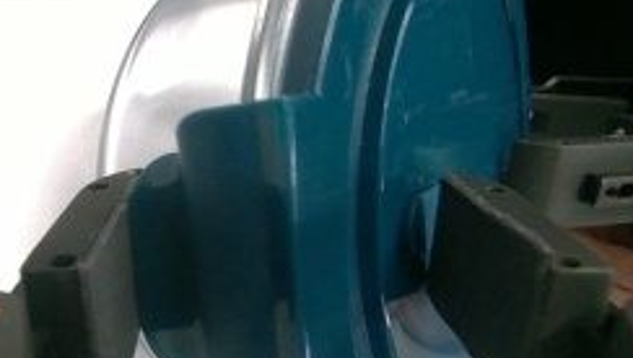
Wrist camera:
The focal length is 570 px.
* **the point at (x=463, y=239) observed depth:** 10.1 centimeters
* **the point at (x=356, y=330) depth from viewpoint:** 9.7 centimeters
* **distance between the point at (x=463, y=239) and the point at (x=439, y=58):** 4.1 centimeters
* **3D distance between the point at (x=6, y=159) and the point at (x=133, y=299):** 6.8 centimeters
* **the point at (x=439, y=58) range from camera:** 12.2 centimeters
